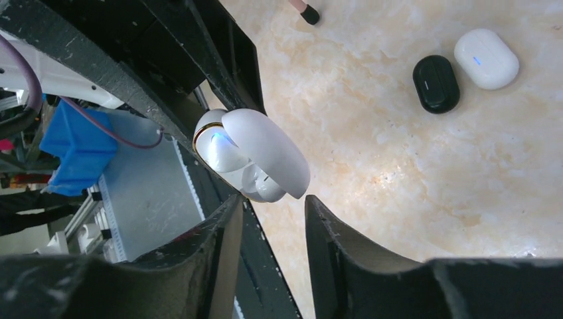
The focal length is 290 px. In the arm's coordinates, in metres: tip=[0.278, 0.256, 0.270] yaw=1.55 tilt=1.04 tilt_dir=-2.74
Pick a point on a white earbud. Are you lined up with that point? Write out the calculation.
White earbud: pixel (270, 192)
Spot straight below the gripper: (274, 201)
Offset right in the image ≈ 0.011 m
Offset up in the image ≈ 0.006 m
Image right, in the arm's axes = (cos(yaw), sin(yaw)) = (cos(1.55), sin(1.55)) = (0.021, 1.000)
Image up, in the arm's axes = (-sin(yaw), cos(yaw)) = (-1.000, 0.021)
Move = offset right × image right + offset up × image up = 0.011 × (0.021, 1.000) + 0.006 × (-1.000, 0.021) = (-0.006, 0.011) m
Goal = tip + move = (0.278, 0.256) + (-0.006, 0.011) = (0.272, 0.267) m
Distance to move = √((-0.006)² + 0.011²) = 0.013 m
Lined up (within 0.02 m)? 0.013 < 0.02, so yes
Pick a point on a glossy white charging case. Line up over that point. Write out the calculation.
Glossy white charging case: pixel (487, 60)
Spot straight below the gripper: (274, 201)
Offset right in the image ≈ 0.100 m
Offset up in the image ≈ 0.129 m
Image right, in the arm's axes = (cos(yaw), sin(yaw)) = (cos(1.55), sin(1.55)) = (0.021, 1.000)
Image up, in the arm's axes = (-sin(yaw), cos(yaw)) = (-1.000, 0.021)
Move = offset right × image right + offset up × image up = 0.100 × (0.021, 1.000) + 0.129 × (-1.000, 0.021) = (-0.127, 0.103) m
Goal = tip + move = (0.278, 0.256) + (-0.127, 0.103) = (0.151, 0.359) m
Distance to move = √((-0.127)² + 0.103²) = 0.164 m
Already lined up (within 0.02 m)? 0.164 ≥ 0.02, so no
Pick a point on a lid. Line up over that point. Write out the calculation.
Lid: pixel (255, 133)
Spot straight below the gripper: (274, 201)
Offset right in the image ≈ 0.015 m (measured parallel to the ground, though from here the point appears left of the landing spot)
Offset up in the image ≈ 0.030 m
Image right, in the arm's axes = (cos(yaw), sin(yaw)) = (cos(1.55), sin(1.55)) = (0.021, 1.000)
Image up, in the arm's axes = (-sin(yaw), cos(yaw)) = (-1.000, 0.021)
Move = offset right × image right + offset up × image up = 0.015 × (0.021, 1.000) + 0.030 × (-1.000, 0.021) = (-0.030, 0.016) m
Goal = tip + move = (0.278, 0.256) + (-0.030, 0.016) = (0.248, 0.272) m
Distance to move = √((-0.030)² + 0.016²) = 0.034 m
Already lined up (within 0.02 m)? 0.034 ≥ 0.02, so no
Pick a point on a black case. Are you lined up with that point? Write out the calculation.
Black case: pixel (437, 86)
Spot straight below the gripper: (274, 201)
Offset right in the image ≈ 0.055 m
Offset up in the image ≈ 0.110 m
Image right, in the arm's axes = (cos(yaw), sin(yaw)) = (cos(1.55), sin(1.55)) = (0.021, 1.000)
Image up, in the arm's axes = (-sin(yaw), cos(yaw)) = (-1.000, 0.021)
Move = offset right × image right + offset up × image up = 0.055 × (0.021, 1.000) + 0.110 × (-1.000, 0.021) = (-0.109, 0.057) m
Goal = tip + move = (0.278, 0.256) + (-0.109, 0.057) = (0.169, 0.313) m
Distance to move = √((-0.109)² + 0.057²) = 0.123 m
Lined up (within 0.02 m)? 0.123 ≥ 0.02, so no
